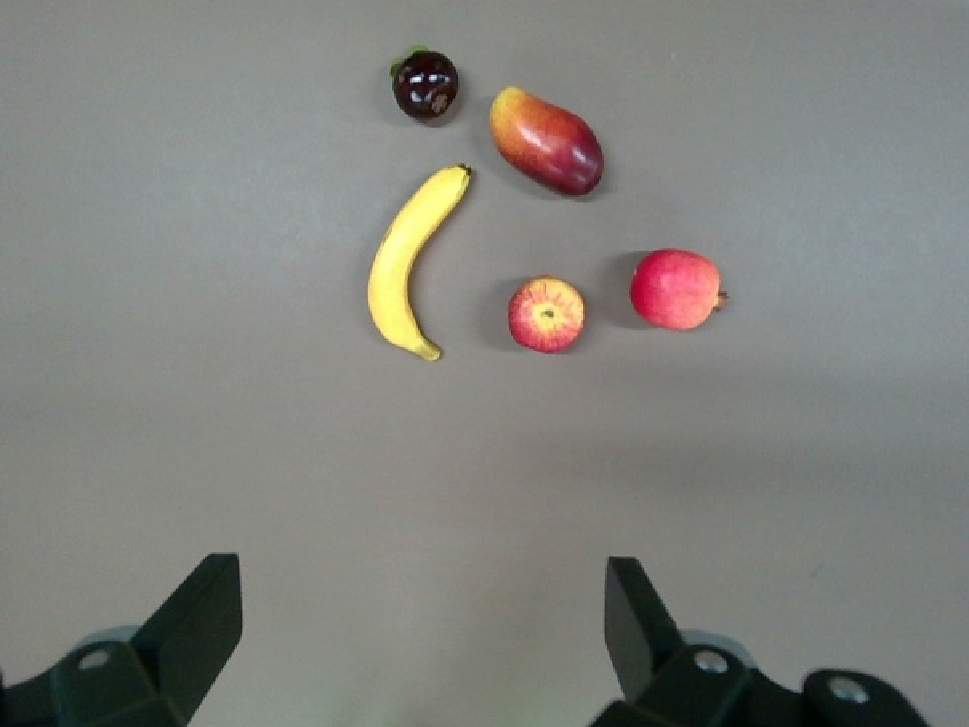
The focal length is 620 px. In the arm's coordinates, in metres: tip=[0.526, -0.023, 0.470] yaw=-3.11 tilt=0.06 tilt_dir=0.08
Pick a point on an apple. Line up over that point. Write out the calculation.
Apple: at (546, 306)
Where the gripper would land: (479, 372)
Gap right in the image ≈ 0.065 m
Gap up in the image ≈ 0.067 m
Image right, in the arm's axes = (cos(yaw), sin(yaw)) = (cos(-3.11), sin(-3.11)) = (-1.000, -0.032)
Image up, in the arm's axes = (-sin(yaw), cos(yaw)) = (0.032, -1.000)
Move = gap right * image right + gap up * image up = 0.065 * (-1.000, -0.032) + 0.067 * (0.032, -1.000) = (-0.063, -0.069) m
Goal = tip + move = (0.526, -0.023) + (-0.063, -0.069) = (0.463, -0.092) m
Distance to move = sqrt((-0.063)^2 + (-0.069)^2) = 0.093 m
Lined up already (within 0.02 m)? 0.093 >= 0.02, so no
